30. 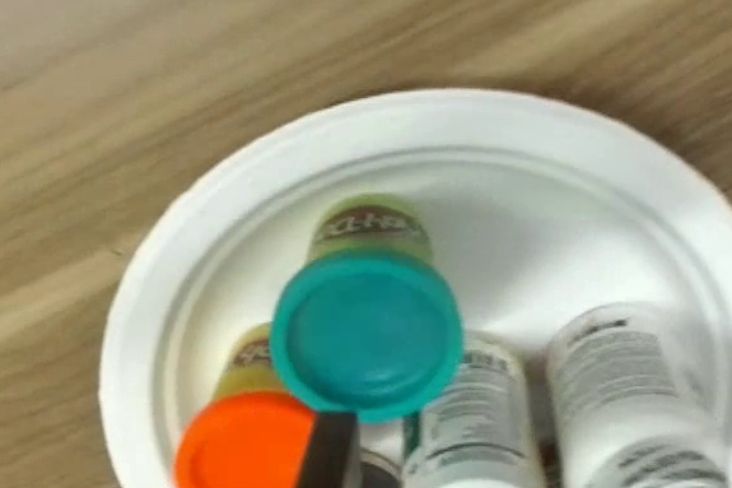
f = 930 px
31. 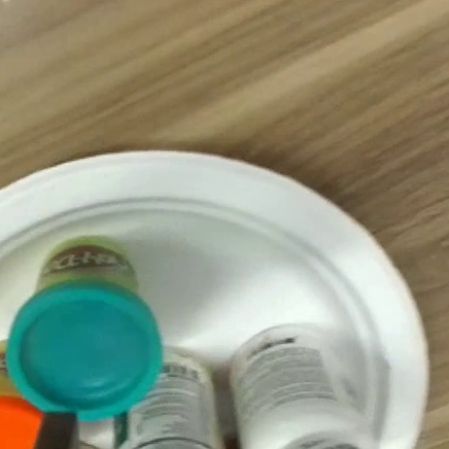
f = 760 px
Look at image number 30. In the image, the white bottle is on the right.
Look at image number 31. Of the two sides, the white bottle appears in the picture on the right.
